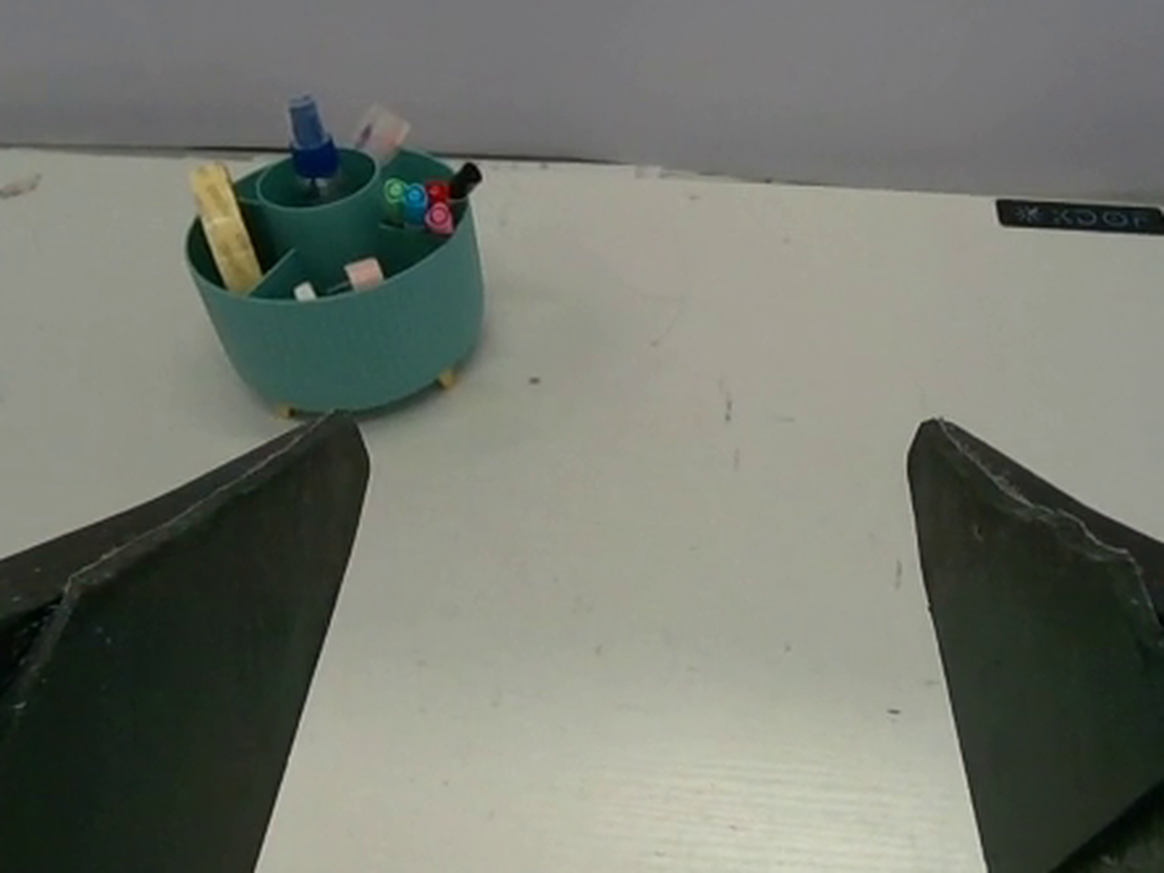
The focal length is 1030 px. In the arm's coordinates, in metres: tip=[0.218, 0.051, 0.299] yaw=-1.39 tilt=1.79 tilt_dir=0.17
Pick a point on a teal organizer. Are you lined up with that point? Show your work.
Teal organizer: at (352, 349)
Going straight down, the gripper lands: below the image
Offset right in the image ≈ -0.170 m
Offset up in the image ≈ 0.287 m
Image right, in the arm's axes = (cos(yaw), sin(yaw)) = (cos(-1.39), sin(-1.39)) = (0.180, -0.984)
Image up, in the arm's axes = (-sin(yaw), cos(yaw)) = (0.984, 0.180)
Move = offset right * image right + offset up * image up = -0.170 * (0.180, -0.984) + 0.287 * (0.984, 0.180) = (0.252, 0.219) m
Target = tip + move = (0.218, 0.051) + (0.252, 0.219) = (0.470, 0.270) m
Length of the move = sqrt(0.252^2 + 0.219^2) = 0.334 m
Lined up (within 0.02 m)? 0.334 >= 0.02, so no
